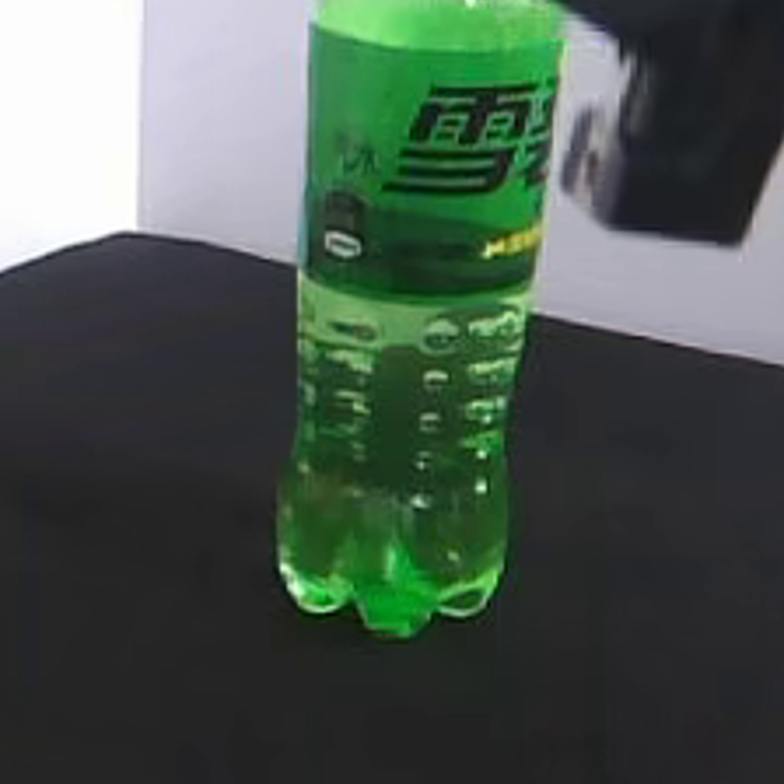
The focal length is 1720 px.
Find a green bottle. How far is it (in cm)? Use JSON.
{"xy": [435, 43], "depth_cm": 37.0}
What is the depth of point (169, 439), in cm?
55.7
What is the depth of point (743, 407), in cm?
61.2
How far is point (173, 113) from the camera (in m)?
0.756
